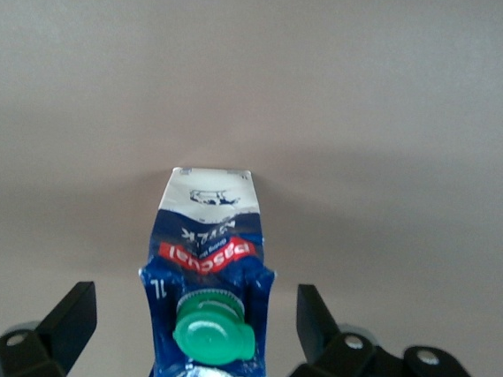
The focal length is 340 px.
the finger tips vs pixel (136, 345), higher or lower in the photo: Higher.
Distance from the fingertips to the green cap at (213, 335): 0.023 m.
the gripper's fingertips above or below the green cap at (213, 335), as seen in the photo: Above.
